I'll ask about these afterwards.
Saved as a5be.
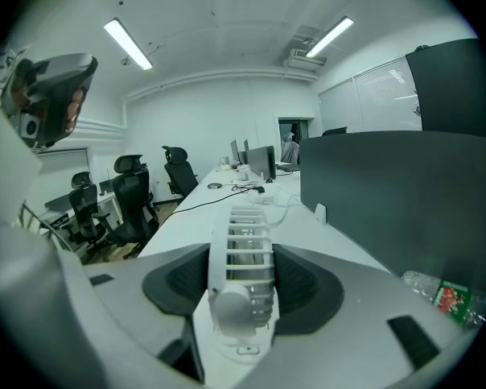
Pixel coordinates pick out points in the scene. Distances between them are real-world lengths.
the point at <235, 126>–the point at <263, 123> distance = 0.70 meters.
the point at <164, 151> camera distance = 2.51 meters.
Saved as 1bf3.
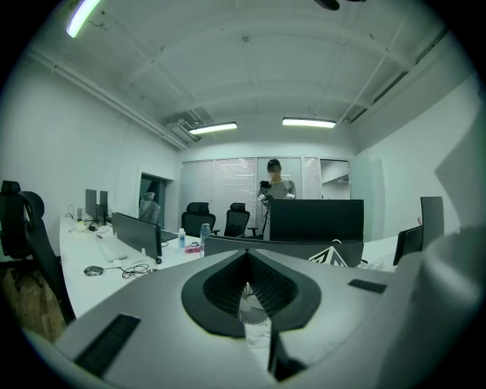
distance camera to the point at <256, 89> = 1.92 meters.
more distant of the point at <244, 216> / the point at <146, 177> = The point at <146, 177>.
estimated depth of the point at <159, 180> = 2.98 meters.
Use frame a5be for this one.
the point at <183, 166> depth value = 1.04 meters.
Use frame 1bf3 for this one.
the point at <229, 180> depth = 2.97 meters.
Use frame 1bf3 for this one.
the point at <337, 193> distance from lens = 2.48 meters.
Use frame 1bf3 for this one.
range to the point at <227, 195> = 2.94 meters.
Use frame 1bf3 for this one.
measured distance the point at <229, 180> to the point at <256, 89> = 2.24 meters.
